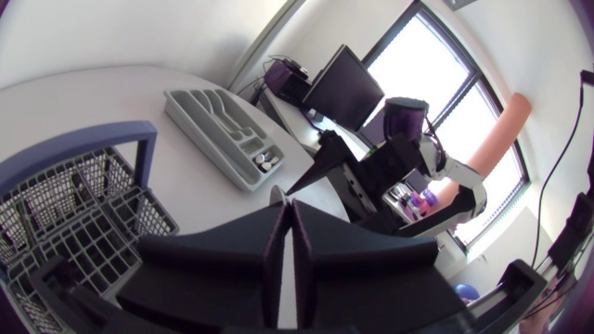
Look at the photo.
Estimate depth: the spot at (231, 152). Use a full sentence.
The spot at (231, 152) appears at a camera distance of 0.551 metres.
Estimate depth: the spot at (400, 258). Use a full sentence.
The spot at (400, 258) appears at a camera distance of 0.037 metres.
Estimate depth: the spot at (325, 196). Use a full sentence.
The spot at (325, 196) appears at a camera distance of 0.762 metres.
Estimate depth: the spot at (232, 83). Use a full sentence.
The spot at (232, 83) appears at a camera distance of 0.940 metres.
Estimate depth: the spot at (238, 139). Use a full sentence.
The spot at (238, 139) appears at a camera distance of 0.603 metres.
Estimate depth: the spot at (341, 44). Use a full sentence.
The spot at (341, 44) appears at a camera distance of 1.960 metres.
